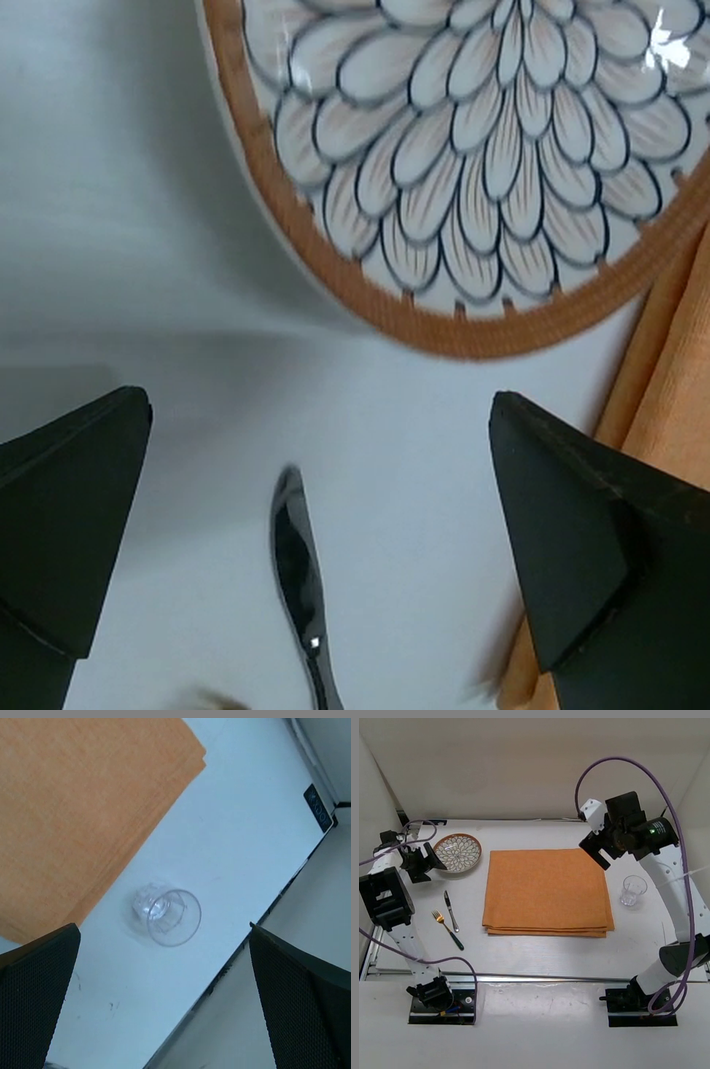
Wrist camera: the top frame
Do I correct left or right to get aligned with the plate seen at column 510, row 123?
Right

